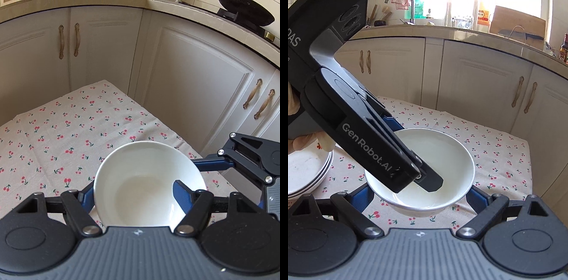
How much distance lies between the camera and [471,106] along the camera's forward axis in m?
0.685

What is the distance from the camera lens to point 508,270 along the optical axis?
0.103ft

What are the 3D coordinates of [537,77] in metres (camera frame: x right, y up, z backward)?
(0.424, 0.249, -0.483)

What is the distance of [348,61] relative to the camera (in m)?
0.825

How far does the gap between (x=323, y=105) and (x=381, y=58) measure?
816 mm

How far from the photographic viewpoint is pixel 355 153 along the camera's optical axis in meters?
0.070

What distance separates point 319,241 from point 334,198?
0.043 m

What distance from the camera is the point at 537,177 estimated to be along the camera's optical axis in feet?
2.284

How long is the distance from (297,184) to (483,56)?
2.317ft

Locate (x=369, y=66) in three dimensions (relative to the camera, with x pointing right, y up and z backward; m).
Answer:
(-0.316, 0.417, -0.788)

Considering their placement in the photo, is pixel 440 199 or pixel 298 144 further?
pixel 440 199

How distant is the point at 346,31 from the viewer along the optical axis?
0.100 meters

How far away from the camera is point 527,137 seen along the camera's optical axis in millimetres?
628

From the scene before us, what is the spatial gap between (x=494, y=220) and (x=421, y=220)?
0.178 meters

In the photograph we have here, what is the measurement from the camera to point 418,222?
8.49 inches

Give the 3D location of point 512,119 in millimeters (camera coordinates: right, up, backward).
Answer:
(370, 91, -627)

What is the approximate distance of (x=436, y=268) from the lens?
35 mm

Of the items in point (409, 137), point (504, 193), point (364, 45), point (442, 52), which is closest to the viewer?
point (409, 137)

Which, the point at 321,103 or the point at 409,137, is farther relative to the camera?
the point at 409,137

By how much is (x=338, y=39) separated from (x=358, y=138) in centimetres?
10.2

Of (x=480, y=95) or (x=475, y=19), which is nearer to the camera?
(x=480, y=95)

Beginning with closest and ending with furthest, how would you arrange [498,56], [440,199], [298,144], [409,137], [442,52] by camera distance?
[298,144] < [440,199] < [409,137] < [498,56] < [442,52]

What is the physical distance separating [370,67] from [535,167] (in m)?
1.029
